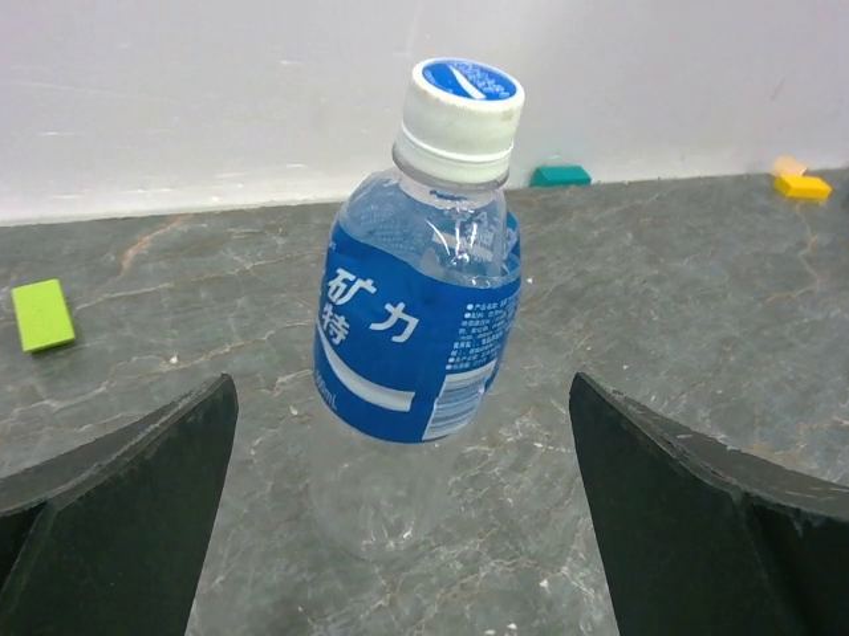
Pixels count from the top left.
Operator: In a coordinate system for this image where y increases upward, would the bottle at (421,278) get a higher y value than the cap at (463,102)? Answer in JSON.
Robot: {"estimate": "no"}
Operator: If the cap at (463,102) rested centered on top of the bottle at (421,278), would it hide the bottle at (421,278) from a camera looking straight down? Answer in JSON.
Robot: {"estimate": "no"}
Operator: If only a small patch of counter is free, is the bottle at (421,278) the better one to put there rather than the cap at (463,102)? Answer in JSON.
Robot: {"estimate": "no"}
